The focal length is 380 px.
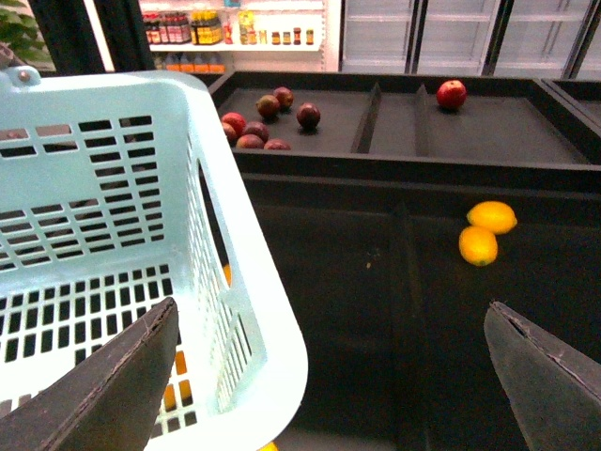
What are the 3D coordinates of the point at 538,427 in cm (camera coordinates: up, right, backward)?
(-4.4, 5.2, -8.2)

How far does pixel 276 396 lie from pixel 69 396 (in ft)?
0.298

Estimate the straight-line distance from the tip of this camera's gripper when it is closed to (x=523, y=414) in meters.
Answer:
0.051

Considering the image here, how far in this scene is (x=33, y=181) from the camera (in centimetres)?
30.3

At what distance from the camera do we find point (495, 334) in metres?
0.097

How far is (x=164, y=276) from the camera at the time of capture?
38.2cm

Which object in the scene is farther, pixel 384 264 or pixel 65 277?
pixel 384 264

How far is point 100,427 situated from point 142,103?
0.281 metres

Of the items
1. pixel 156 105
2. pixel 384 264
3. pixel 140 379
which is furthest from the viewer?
pixel 384 264

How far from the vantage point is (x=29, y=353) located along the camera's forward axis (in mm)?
328

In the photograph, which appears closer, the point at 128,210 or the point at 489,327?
the point at 489,327

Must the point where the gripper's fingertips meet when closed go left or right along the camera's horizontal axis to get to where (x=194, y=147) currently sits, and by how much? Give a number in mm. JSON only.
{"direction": "left", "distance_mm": 84}

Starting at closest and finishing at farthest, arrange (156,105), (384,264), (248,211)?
(248,211) < (156,105) < (384,264)

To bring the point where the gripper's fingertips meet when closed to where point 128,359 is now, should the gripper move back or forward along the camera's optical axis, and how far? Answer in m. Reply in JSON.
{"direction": "back", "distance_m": 0.025}

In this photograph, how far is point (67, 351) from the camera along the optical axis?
32.8 centimetres

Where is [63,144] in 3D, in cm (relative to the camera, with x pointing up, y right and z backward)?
(7.3, -20.2, -31.4)

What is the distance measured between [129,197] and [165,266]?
8.6 centimetres

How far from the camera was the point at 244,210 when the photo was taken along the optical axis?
0.215 m

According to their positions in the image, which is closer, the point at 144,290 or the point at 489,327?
the point at 489,327

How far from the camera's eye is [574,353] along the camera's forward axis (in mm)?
78

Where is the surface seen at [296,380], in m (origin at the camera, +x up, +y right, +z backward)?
(-0.060, -0.002, -0.149)

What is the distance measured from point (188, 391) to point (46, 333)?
0.485ft

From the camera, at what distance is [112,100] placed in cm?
28.7

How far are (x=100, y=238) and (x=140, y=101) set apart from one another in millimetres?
146

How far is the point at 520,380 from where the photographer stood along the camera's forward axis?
0.087 m

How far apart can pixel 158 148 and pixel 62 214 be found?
0.352 ft

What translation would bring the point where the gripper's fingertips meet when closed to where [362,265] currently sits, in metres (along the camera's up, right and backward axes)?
(-0.045, 0.109, -0.619)
